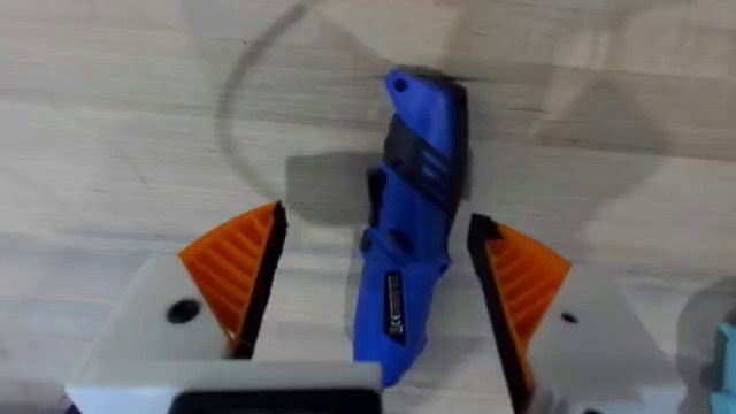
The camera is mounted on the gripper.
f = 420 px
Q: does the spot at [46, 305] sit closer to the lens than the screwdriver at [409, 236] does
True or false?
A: false
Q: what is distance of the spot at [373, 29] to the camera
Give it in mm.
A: approximately 232 millimeters
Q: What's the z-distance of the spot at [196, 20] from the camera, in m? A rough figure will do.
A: approximately 0.23 meters
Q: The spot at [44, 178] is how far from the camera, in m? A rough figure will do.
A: approximately 0.27 meters
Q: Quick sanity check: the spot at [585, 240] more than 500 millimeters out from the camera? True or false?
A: false
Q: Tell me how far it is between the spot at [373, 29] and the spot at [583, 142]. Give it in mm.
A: approximately 140 millimeters
